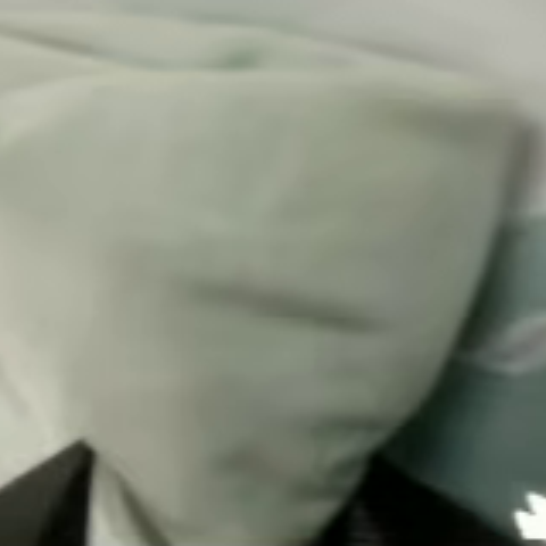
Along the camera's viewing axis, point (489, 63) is 10.9 cm out.
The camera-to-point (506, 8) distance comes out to 10.4 cm.
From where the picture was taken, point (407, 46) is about 11.6 cm away.
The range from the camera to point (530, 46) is 10.4 cm.
